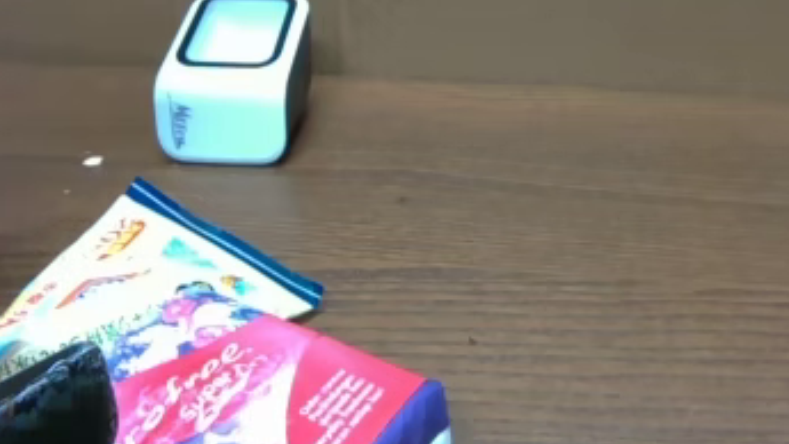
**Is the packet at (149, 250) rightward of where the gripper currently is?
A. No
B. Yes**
A

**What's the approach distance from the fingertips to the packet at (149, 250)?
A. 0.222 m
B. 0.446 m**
A

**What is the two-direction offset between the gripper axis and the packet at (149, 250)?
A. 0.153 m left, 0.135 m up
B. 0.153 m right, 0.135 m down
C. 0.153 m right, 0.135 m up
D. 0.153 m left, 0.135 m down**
D

